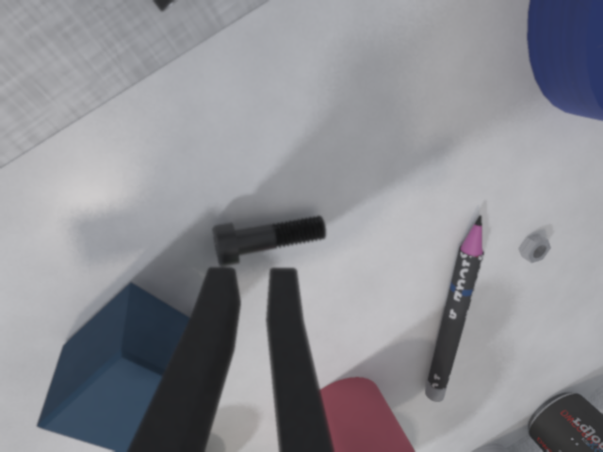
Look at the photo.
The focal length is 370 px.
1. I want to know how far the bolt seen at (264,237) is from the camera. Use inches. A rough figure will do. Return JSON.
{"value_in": 5}
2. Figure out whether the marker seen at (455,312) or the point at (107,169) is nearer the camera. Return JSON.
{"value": "point at (107,169)"}
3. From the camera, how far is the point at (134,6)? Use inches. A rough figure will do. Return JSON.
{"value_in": 4}
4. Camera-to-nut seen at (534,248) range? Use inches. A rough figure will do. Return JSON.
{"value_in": 8}
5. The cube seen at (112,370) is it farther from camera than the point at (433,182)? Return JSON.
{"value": false}
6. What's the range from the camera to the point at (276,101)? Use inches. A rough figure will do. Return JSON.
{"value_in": 5}
